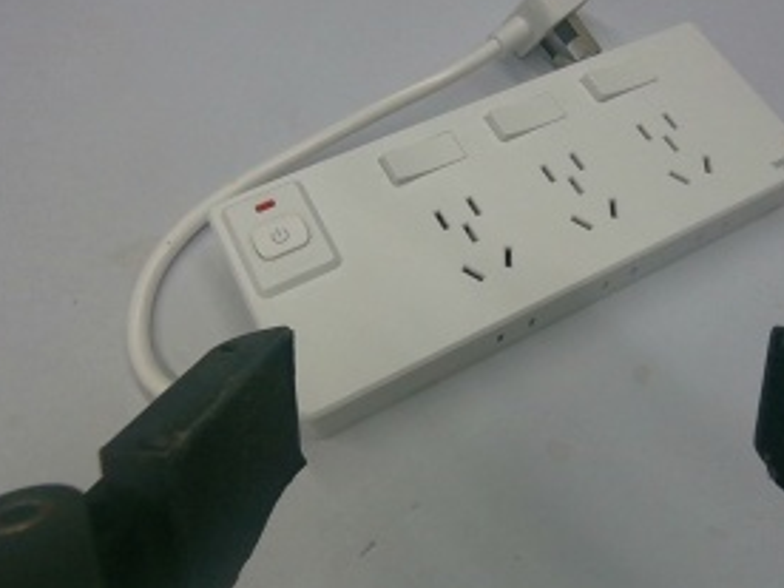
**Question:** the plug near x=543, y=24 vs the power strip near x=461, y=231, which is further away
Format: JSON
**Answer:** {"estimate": "plug"}

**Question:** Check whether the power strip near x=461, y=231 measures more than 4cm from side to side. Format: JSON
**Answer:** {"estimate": true}

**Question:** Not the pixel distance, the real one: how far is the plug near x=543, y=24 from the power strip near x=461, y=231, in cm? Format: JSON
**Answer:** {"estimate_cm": 10}

